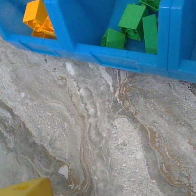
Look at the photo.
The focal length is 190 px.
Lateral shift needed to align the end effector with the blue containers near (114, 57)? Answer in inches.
The left/right gap between the gripper fingers and the blue containers near (114, 57) measures 0.5 inches left.

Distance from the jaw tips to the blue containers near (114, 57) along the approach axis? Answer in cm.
Looking down the gripper's axis, the fingertips are behind the blue containers near (114, 57) by 19.2 centimeters.

